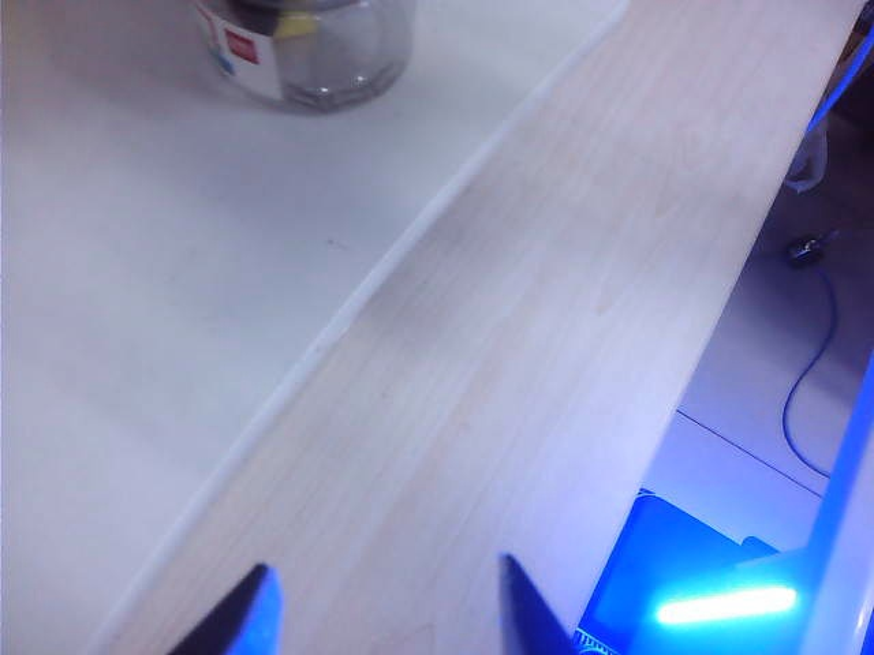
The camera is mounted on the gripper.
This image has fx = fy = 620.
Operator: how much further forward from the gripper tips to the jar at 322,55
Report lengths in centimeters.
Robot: about 21.7 centimeters
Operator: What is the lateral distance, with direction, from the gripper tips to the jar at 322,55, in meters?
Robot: 0.045 meters left
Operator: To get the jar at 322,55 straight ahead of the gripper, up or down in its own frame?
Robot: up
